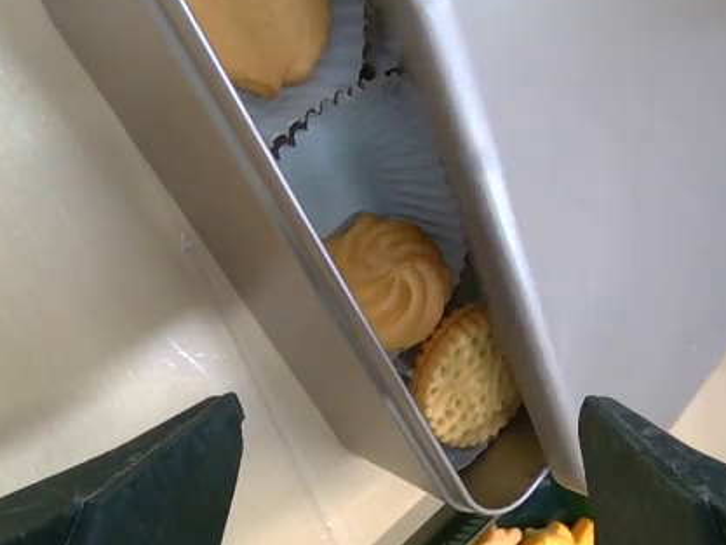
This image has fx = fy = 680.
How far is the paper cup @ column 364, row 154 in front of your fingers, counting only the direction they point, in cm? Leave out the unit. 7.8
How far sideways must you move the gripper to be aligned with the paper cup @ column 364, row 154, in cm? Leave out the unit. Positive means right. -1.4
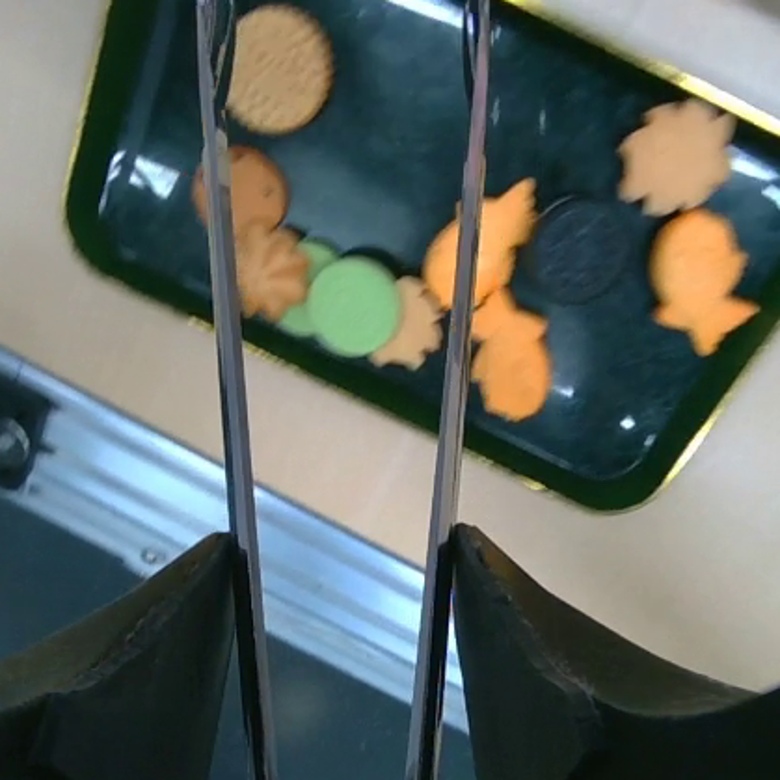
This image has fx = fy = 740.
How far is the green cookie @ column 352, row 304 in front of your fingers, counting only the direction they point, in cm? Leave out the unit. 18.6
How far sideways must you move the gripper to be aligned with the dark tray @ column 373, row 170, in cm? Leave out the unit. Use signs: + is right. 0.8
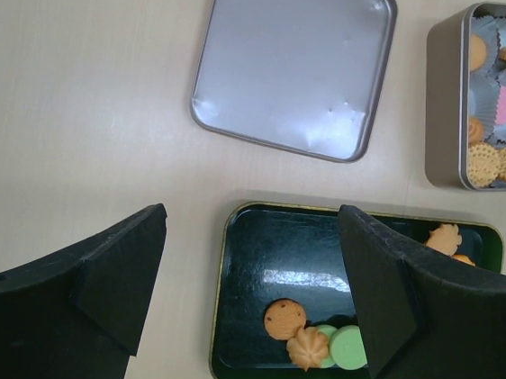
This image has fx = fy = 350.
How far is the dark tray @ column 282, row 249 in front of your fingers, counting only the direction they point, in cm? Leave out the unit. 8.3
How far sideways must you move the gripper to be aligned with the dark tray @ column 282, row 249, in cm? Leave out the unit. Use signs: + is right. 2.3
